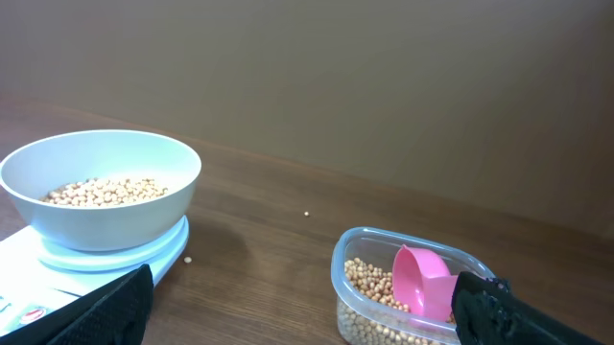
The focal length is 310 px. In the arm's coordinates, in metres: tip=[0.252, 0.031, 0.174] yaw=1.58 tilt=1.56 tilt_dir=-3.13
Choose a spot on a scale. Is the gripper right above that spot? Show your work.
Scale: pixel (39, 264)
Going straight down, the gripper lands: below the image
Gap right in the image ≈ -0.211 m
Gap up in the image ≈ 0.142 m
Image right, in the arm's axes = (cos(yaw), sin(yaw)) = (cos(1.58), sin(1.58)) = (-0.009, 1.000)
Image up, in the arm's axes = (-sin(yaw), cos(yaw)) = (-1.000, -0.009)
Move = gap right * image right + gap up * image up = -0.211 * (-0.009, 1.000) + 0.142 * (-1.000, -0.009) = (-0.140, -0.212) m
Goal = tip + move = (0.252, 0.031) + (-0.140, -0.212) = (0.112, -0.181) m
Length of the move = sqrt((-0.140)^2 + (-0.212)^2) = 0.254 m
Lined up (within 0.02 m)? 0.254 >= 0.02, so no
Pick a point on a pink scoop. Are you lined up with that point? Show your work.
Pink scoop: pixel (423, 281)
Going straight down, the gripper lands: below the image
Gap right in the image ≈ 0.122 m
Gap up in the image ≈ 0.128 m
Image right, in the arm's axes = (cos(yaw), sin(yaw)) = (cos(1.58), sin(1.58)) = (-0.009, 1.000)
Image up, in the arm's axes = (-sin(yaw), cos(yaw)) = (-1.000, -0.009)
Move = gap right * image right + gap up * image up = 0.122 * (-0.009, 1.000) + 0.128 * (-1.000, -0.009) = (-0.129, 0.121) m
Goal = tip + move = (0.252, 0.031) + (-0.129, 0.121) = (0.123, 0.152) m
Length of the move = sqrt((-0.129)^2 + 0.121^2) = 0.177 m
Lined up (within 0.02 m)? 0.177 >= 0.02, so no
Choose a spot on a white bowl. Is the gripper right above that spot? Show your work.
White bowl: pixel (67, 158)
Going straight down, the gripper lands: below the image
Gap right in the image ≈ -0.244 m
Gap up in the image ≈ 0.237 m
Image right, in the arm's axes = (cos(yaw), sin(yaw)) = (cos(1.58), sin(1.58)) = (-0.009, 1.000)
Image up, in the arm's axes = (-sin(yaw), cos(yaw)) = (-1.000, -0.009)
Move = gap right * image right + gap up * image up = -0.244 * (-0.009, 1.000) + 0.237 * (-1.000, -0.009) = (-0.235, -0.246) m
Goal = tip + move = (0.252, 0.031) + (-0.235, -0.246) = (0.017, -0.215) m
Length of the move = sqrt((-0.235)^2 + (-0.246)^2) = 0.340 m
Lined up (within 0.02 m)? 0.340 >= 0.02, so no
